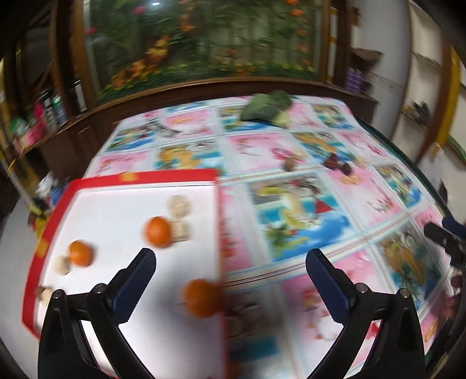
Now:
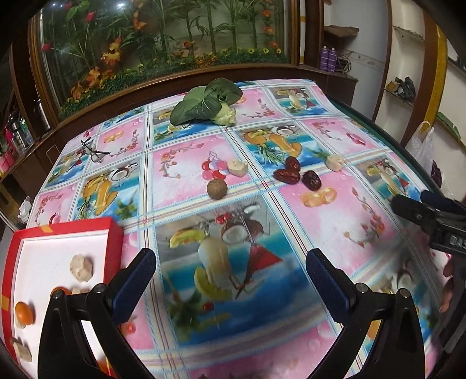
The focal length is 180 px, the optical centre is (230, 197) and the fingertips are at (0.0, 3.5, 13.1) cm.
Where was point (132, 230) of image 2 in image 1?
[225, 184]
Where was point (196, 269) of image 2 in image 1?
[279, 210]
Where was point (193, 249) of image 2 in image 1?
[277, 198]
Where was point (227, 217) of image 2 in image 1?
[297, 182]
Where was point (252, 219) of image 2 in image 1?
[312, 185]
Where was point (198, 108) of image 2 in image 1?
[263, 110]
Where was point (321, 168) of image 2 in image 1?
[351, 164]
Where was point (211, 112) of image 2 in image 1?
[271, 115]
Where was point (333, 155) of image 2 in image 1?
[358, 158]
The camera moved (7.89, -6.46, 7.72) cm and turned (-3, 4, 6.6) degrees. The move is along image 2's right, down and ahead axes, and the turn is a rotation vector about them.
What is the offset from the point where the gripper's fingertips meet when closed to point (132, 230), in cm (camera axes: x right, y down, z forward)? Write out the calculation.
Match in image 1: (225, 184)
Lens distortion: too large to triangulate
Depth by eye ≈ 17.1 cm
Right of the camera ≈ -10.6 cm
Down from the camera ≈ 3.6 cm
Offset = (right, down, depth) - fingertips = (-10.6, 3.6, 17.1) - (0.0, 3.5, 13.1) = (-10.6, 0.1, 4.0) cm
Between the fingers? no
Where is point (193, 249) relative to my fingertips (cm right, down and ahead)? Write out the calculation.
Match in image 1: (277, 198)
Lens distortion: small
With the camera's turn undone = (277, 198) rotated by (3, -4, -6.6) degrees = (263, 184)
Parallax in x = 263 - 193 = 70 px
Pixels from centre = 263 - 230 = 33 px
Depth = (focal length * move right - pixels from centre * move ahead) / parallax = (180 * 7.89 - 33 * 7.72) / 70 = (1420.2 - 254.76) / 70 = 1165.44 / 70 = 16.6 cm
Right of the camera ≈ -3.6 cm
Down from the camera ≈ 5.0 cm
Offset = (right, down, depth) - fingertips = (-3.6, 5.0, 16.6) - (0.0, 3.5, 13.1) = (-3.6, 1.5, 3.5) cm
Between the fingers? no
